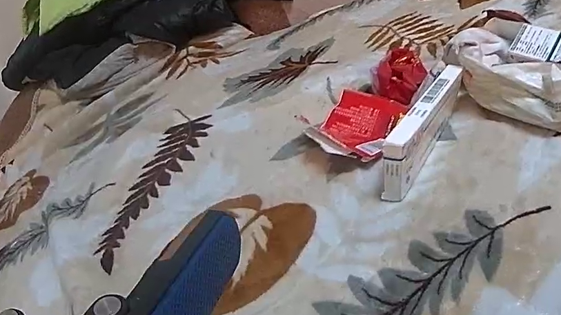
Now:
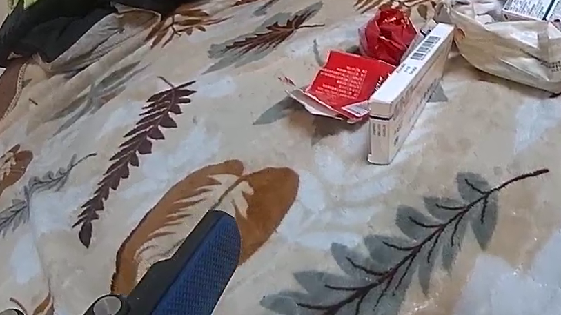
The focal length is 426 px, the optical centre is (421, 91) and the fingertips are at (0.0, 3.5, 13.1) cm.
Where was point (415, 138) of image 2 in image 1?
[425, 176]
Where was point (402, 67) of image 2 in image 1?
[413, 110]
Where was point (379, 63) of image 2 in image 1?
[391, 102]
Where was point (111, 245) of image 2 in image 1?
[133, 274]
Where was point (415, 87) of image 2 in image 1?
[426, 128]
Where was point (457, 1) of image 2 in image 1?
[465, 42]
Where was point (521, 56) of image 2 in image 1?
[526, 97]
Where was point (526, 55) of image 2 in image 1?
[531, 96]
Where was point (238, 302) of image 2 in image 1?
out of view
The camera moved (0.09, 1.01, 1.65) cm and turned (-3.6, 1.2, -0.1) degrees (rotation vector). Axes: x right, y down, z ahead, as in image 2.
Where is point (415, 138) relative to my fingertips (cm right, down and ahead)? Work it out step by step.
Match in image 1: (425, 176)
Lens distortion: too large to triangulate
Estimated depth ≈ 28.1 cm
Right of the camera = (x − centre x) × depth ÷ focal length = (415 − 421) × 28.1 ÷ 426 = -0.4 cm
Down from the camera = (y − centre y) × depth ÷ focal length = (138 − 91) × 28.1 ÷ 426 = 3.1 cm
From the fingertips = (right, down, depth) − fingertips = (-0.4, 3.1, 28.1) − (0.0, 3.5, 13.1) = (-0.4, -0.4, 15.0) cm
Between the fingers? no
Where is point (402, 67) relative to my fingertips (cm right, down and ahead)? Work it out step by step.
Match in image 1: (413, 110)
Lens distortion: small
Corrected for the turn = (413, 110) rotated by (3.6, -1.2, 0.1) degrees = (404, 83)
Shift in y = 83 − 67 = 16 px
Pixels from centre = 83 − 91 = -8 px
Depth = (focal length × move down − pixels from centre × move ahead) ÷ shift = (426 × 1.01 − (-8) × 1.65) ÷ 16 = (430.26 − (-13.2)) ÷ 16 = 443.46 ÷ 16 = 27.7 cm
Right of the camera = (x − centre x) × depth ÷ focal length = (402 − 421) × 27.7 ÷ 426 = -1.2 cm
Down from the camera = (y − centre y) × depth ÷ focal length = (67 − 91) × 27.7 ÷ 426 = -1.6 cm
From the fingertips = (right, down, depth) − fingertips = (-1.2, -1.6, 27.7) − (0.0, 3.5, 13.1) = (-1.2, -5.1, 14.6) cm
Between the fingers? no
